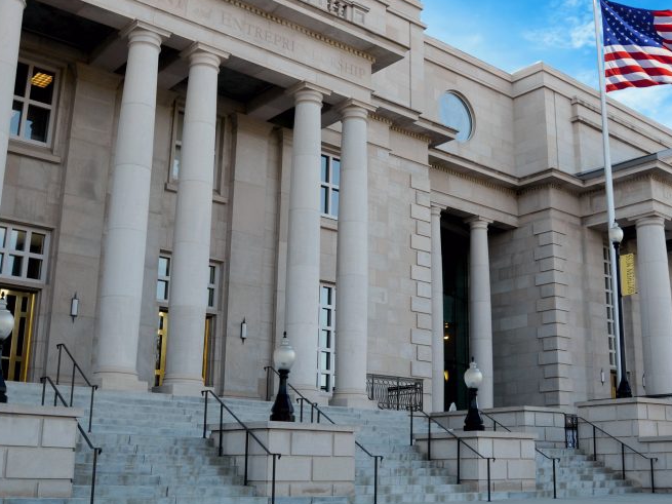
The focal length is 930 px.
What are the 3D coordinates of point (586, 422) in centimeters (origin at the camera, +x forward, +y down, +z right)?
(2338, 435, 638)

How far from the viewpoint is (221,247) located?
2721cm

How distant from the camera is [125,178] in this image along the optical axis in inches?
863

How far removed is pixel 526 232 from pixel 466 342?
5.29 meters

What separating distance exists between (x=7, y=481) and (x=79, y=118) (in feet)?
45.8

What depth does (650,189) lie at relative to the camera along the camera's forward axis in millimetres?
35984

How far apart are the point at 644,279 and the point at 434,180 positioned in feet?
30.1

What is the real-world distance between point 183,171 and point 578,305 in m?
20.3

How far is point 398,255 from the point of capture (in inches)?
1212

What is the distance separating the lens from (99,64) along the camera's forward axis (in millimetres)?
25438

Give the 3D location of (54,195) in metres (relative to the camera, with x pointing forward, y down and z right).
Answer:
(24.52, -1.46, -7.25)

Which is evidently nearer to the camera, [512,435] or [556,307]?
[512,435]

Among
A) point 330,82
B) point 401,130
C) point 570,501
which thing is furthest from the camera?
point 401,130

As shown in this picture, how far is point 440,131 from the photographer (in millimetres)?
32797

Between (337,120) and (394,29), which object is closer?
(337,120)

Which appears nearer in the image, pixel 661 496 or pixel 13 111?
pixel 661 496

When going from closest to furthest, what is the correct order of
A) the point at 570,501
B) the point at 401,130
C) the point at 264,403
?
the point at 570,501 → the point at 264,403 → the point at 401,130

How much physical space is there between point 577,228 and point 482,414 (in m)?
17.3

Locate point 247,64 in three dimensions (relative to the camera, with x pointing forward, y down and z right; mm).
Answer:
(24943, -5020, -2349)

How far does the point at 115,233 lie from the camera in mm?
21634

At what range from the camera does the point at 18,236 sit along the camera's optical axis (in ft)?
78.7

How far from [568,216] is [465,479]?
21.6 meters

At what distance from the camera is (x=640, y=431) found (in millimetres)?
22292
